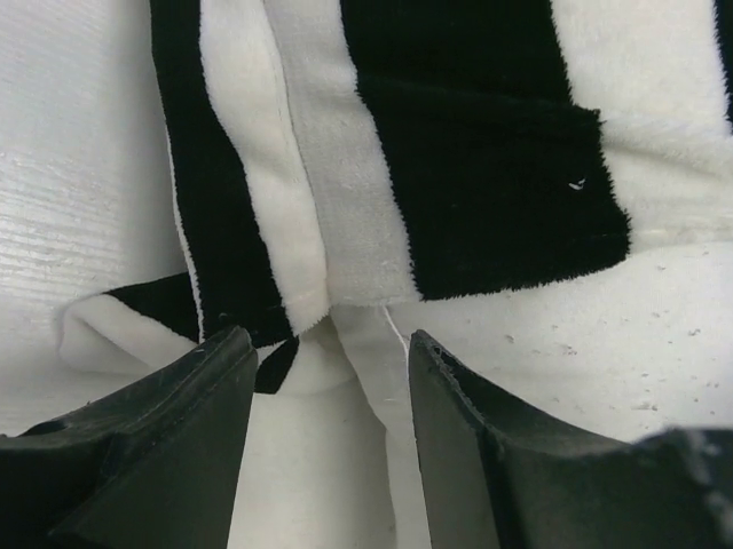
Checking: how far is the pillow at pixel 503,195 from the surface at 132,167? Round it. About 6 in.
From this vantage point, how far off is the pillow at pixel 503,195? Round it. It's roughly 7 in from the lens.
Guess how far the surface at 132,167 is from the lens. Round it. Approximately 9 in.
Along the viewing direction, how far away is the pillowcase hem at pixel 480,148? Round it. Close to 7 in.
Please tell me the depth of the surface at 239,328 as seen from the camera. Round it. Its depth is about 5 in.
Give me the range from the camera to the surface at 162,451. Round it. 3 in from the camera.
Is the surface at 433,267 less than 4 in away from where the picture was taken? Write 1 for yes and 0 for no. 0
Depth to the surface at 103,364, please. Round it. About 8 in from the camera.
